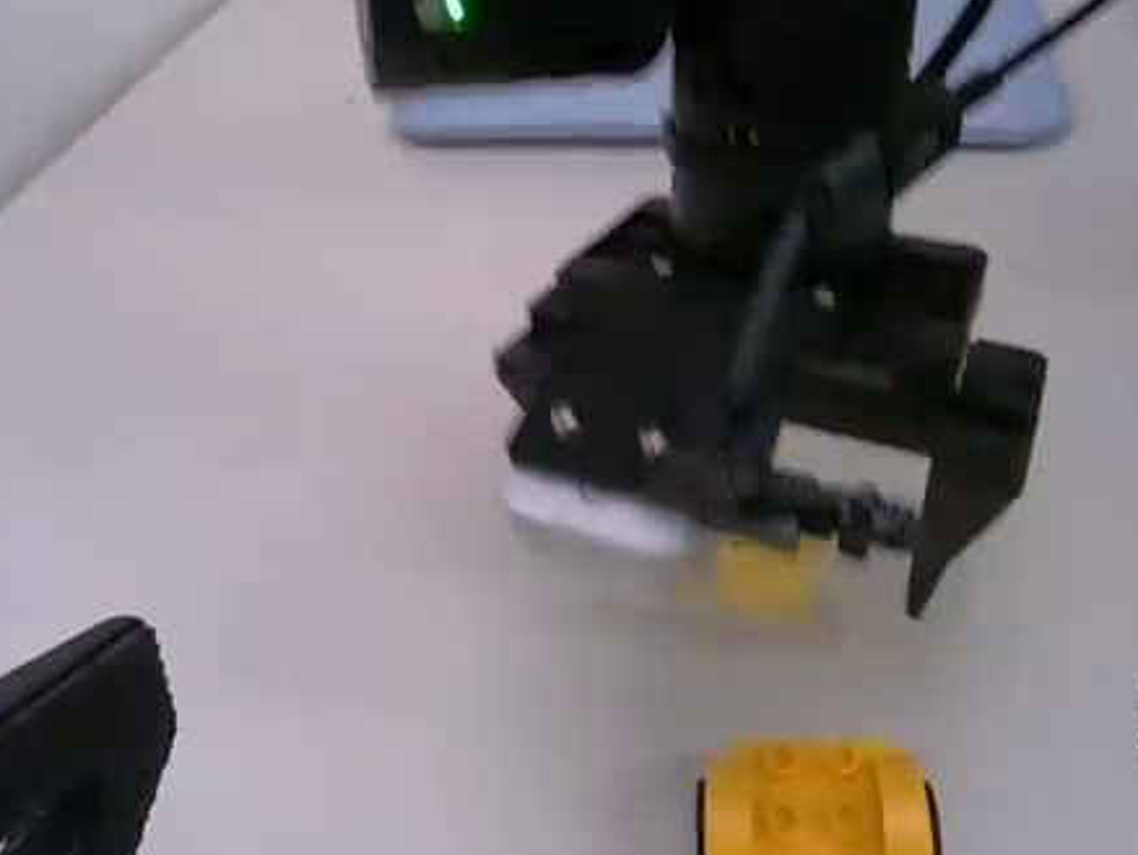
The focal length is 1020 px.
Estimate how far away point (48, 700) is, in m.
0.077
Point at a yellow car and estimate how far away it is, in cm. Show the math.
Position in the image: (819, 830)
Opposite edges: (700, 825), (936, 825)
Size in the image = 936 - 700 = 236 px
Physical size ≈ 5.7 cm
Distance from the camera = focal length × physical size / size in the image = 1020 × 5.7 / 236 = 24.6 cm
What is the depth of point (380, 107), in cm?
61.0
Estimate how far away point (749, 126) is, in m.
0.228
